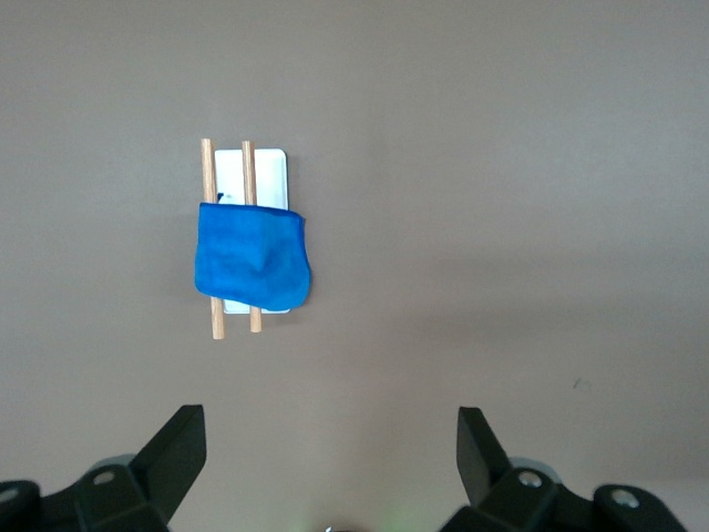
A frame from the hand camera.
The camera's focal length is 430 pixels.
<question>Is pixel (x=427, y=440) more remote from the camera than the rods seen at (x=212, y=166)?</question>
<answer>yes</answer>
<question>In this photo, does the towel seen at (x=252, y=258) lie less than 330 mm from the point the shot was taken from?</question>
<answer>no</answer>
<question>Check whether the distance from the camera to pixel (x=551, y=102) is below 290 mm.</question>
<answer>no</answer>
